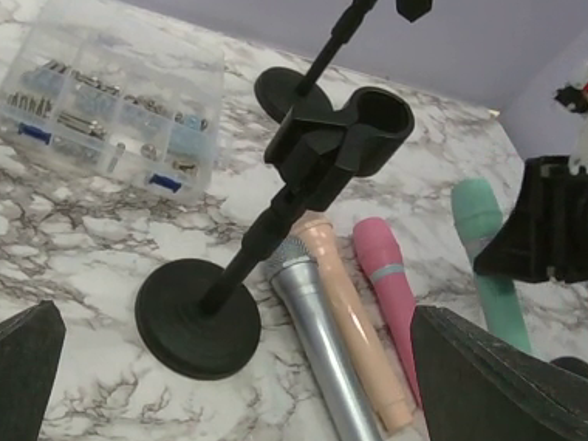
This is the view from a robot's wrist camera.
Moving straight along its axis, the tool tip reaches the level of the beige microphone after 6.6 in.
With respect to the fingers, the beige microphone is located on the right.
